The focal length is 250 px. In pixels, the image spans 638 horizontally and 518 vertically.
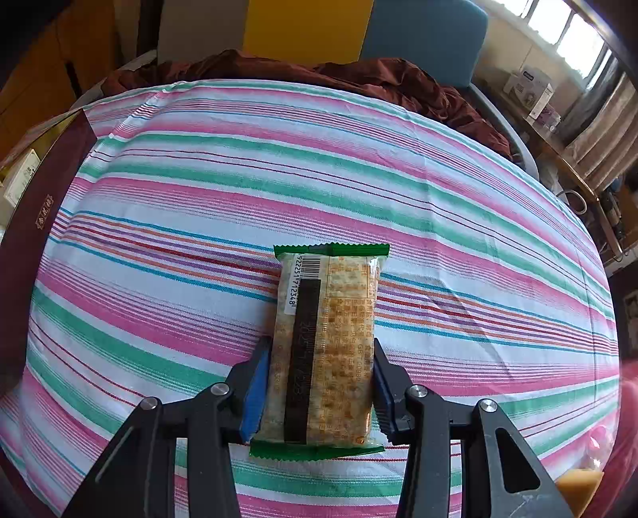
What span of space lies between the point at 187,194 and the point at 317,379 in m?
0.15

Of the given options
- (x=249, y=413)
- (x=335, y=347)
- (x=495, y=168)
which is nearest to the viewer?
(x=249, y=413)

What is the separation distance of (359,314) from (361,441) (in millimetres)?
56

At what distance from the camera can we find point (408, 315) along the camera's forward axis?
140 millimetres

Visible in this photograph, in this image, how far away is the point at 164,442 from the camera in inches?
2.22

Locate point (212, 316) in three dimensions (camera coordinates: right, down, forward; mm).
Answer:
(-56, 20, 122)

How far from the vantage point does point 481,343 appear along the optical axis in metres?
0.14

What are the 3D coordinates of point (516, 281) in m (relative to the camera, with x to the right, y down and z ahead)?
(0.181, 0.003, 0.169)

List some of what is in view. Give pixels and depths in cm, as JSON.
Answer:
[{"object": "striped cloth", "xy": [160, 179], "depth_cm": 15.3}, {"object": "dark red fabric", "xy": [359, 76], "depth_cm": 31.9}, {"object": "green-edged cracker packet", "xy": [327, 319], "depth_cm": 10.6}]

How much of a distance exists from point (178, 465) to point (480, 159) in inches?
16.23

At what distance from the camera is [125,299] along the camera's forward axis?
11.4 cm

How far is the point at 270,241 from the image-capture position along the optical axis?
146 mm

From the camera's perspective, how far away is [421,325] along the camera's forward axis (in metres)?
0.14

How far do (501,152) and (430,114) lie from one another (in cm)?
16.6

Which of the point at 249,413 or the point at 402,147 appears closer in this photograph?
the point at 249,413

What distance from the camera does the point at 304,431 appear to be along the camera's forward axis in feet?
0.29

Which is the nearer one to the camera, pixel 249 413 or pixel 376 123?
pixel 249 413

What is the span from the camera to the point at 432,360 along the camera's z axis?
0.429 ft
